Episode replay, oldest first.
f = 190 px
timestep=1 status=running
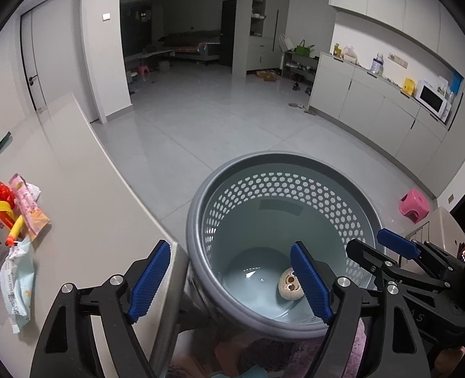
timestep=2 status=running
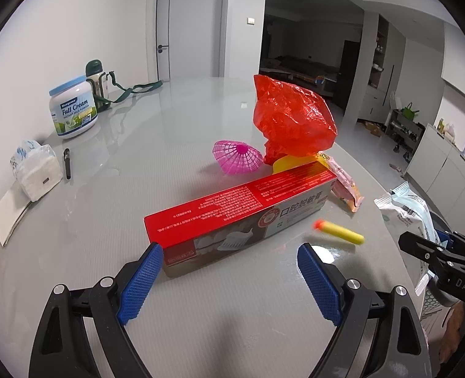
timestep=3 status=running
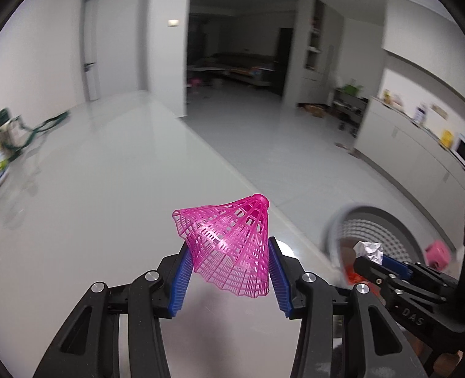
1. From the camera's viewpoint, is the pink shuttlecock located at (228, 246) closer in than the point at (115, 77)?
yes
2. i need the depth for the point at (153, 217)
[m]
0.23
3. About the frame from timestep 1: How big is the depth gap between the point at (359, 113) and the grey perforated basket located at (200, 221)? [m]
1.46
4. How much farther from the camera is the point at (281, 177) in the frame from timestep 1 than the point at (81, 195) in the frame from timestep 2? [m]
0.09
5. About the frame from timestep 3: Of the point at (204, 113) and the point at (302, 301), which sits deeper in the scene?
point at (204, 113)
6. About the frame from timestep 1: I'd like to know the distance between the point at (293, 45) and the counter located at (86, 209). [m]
4.22
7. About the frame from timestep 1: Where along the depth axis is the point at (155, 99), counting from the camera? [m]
2.21
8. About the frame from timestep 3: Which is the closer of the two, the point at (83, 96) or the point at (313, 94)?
point at (83, 96)
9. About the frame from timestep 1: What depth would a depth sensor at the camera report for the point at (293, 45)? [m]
2.85
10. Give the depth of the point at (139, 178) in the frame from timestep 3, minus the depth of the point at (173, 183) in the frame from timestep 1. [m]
-0.93
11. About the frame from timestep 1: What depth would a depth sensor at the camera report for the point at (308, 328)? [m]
0.12
